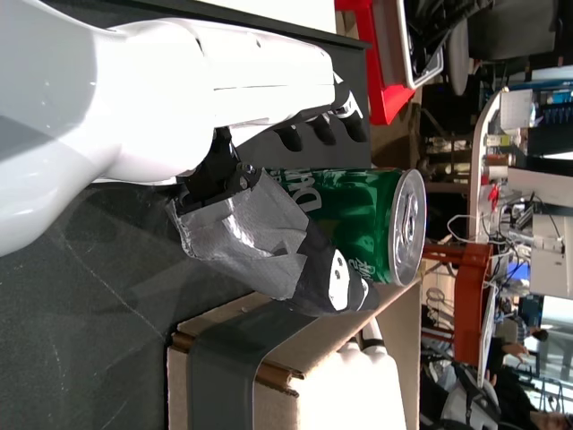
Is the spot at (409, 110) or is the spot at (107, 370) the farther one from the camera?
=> the spot at (409, 110)
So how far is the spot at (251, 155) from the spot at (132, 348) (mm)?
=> approx. 153 millimeters
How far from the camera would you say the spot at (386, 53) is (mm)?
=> approx. 1030 millimeters
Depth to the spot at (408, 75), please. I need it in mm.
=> approx. 1005 millimeters
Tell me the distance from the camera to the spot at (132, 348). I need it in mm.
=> approx. 185 millimeters
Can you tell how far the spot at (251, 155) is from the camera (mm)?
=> approx. 270 millimeters
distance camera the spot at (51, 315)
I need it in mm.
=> approx. 153 millimeters
